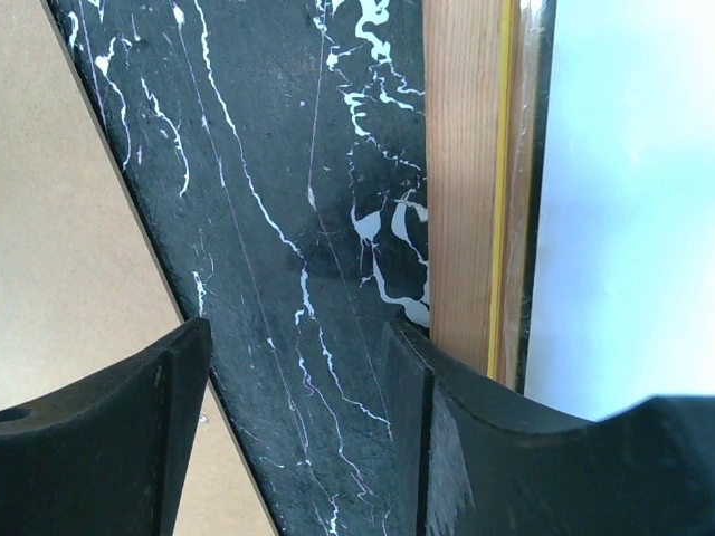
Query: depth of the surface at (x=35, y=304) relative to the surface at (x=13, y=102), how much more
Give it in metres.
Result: ~0.062m
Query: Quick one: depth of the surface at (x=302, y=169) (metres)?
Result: ~0.142m
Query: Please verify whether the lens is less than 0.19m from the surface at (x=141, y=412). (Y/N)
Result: Y
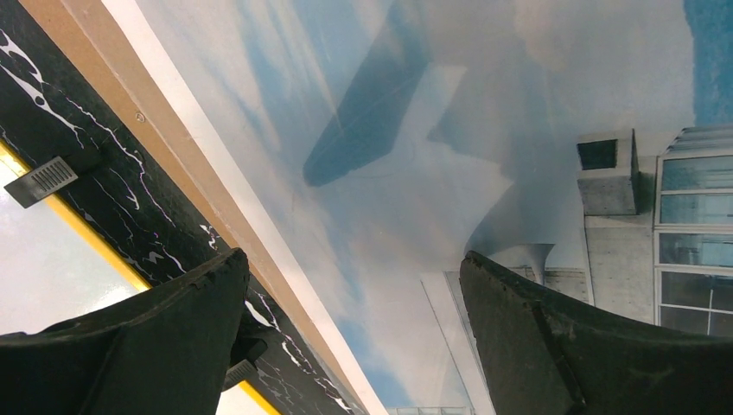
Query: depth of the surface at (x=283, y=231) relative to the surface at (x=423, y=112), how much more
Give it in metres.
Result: ~0.059m
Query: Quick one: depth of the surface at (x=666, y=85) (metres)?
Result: ~0.093m
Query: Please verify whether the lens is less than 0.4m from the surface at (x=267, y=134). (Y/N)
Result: Y
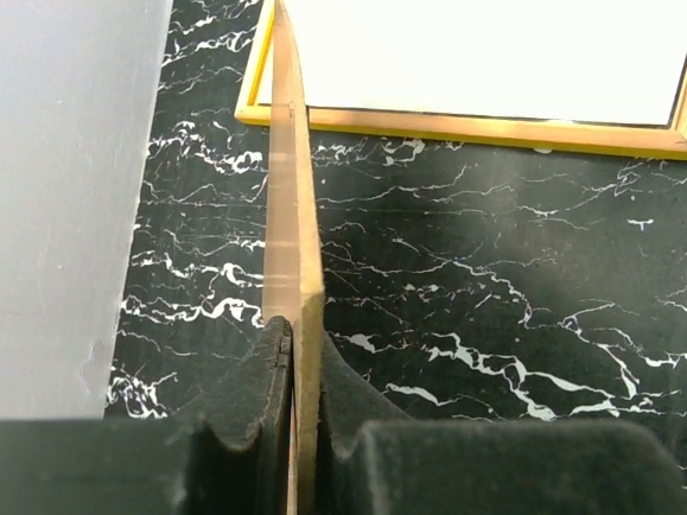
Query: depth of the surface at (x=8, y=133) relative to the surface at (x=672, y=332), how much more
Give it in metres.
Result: ~0.156m
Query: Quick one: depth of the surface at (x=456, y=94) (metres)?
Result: ~0.474m
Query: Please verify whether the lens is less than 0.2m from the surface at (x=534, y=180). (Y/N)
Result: N
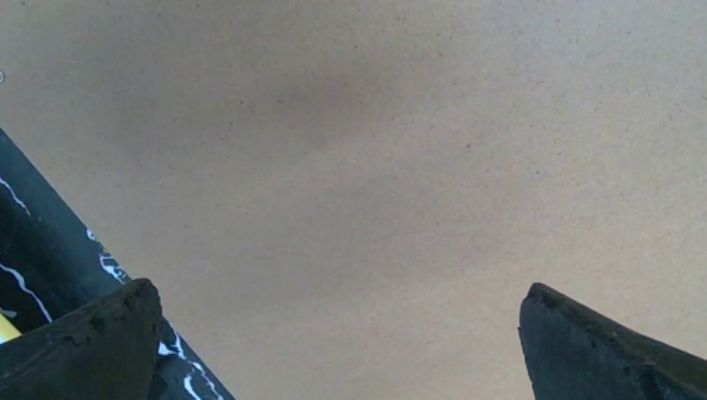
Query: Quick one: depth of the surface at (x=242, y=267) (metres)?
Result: ~0.246m
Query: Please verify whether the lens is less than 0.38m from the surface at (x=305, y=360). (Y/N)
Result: Y
